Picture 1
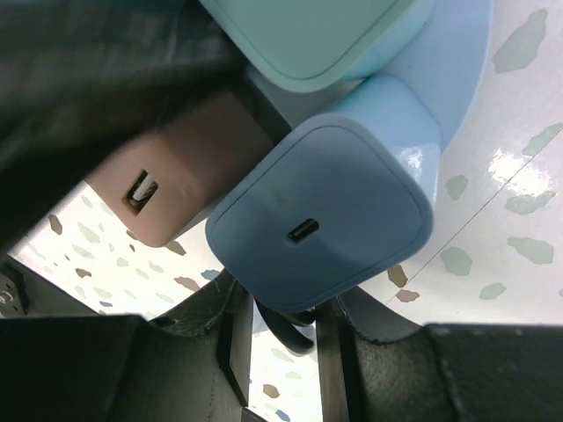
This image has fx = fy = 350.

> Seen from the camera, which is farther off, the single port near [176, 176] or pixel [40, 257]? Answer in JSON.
{"value": "pixel [40, 257]"}
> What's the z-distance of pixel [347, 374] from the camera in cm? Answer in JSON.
{"value_cm": 6.7}
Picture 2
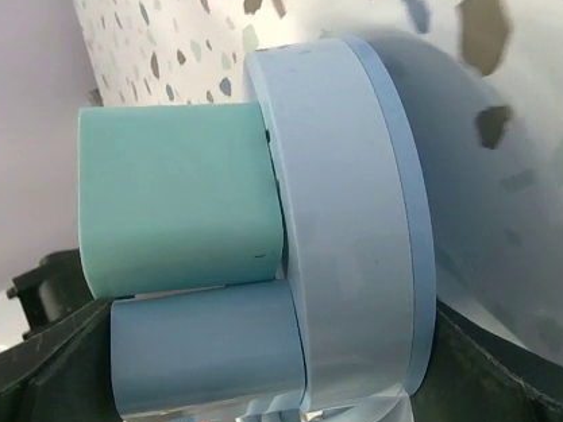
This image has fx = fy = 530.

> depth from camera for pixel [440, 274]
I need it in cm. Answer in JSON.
{"value_cm": 16.0}
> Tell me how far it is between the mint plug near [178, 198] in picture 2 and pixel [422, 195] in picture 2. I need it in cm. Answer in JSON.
{"value_cm": 5.0}
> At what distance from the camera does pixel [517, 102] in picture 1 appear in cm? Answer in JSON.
{"value_cm": 10.5}
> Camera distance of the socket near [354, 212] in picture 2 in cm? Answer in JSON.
{"value_cm": 10.6}
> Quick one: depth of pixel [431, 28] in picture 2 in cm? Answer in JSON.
{"value_cm": 12.7}
